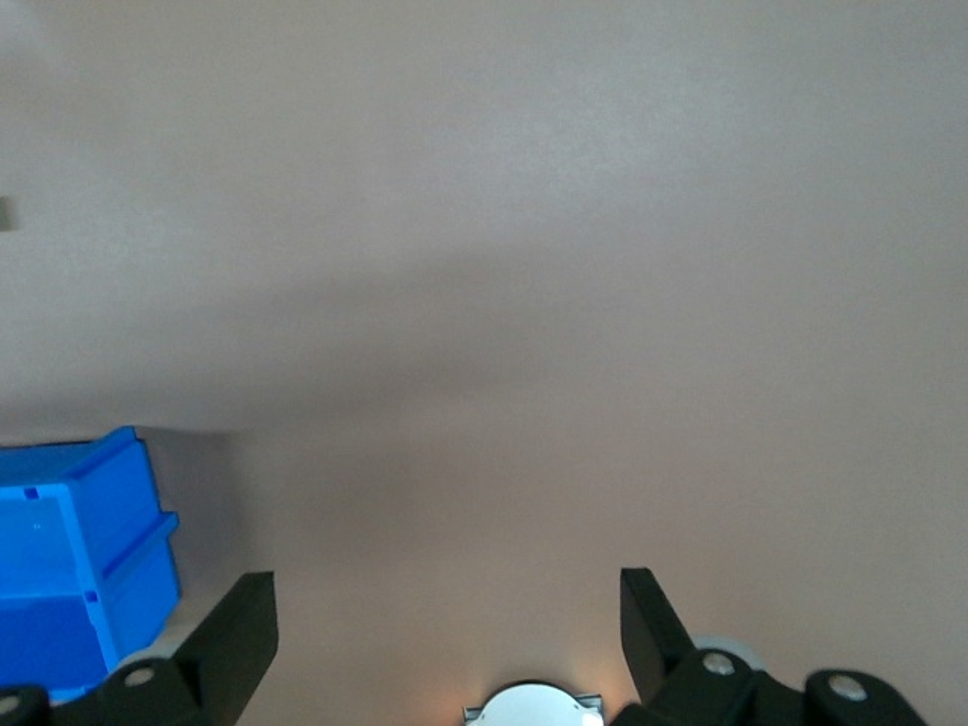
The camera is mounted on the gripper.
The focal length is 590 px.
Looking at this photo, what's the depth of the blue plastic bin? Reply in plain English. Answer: The depth is 58.0 cm.
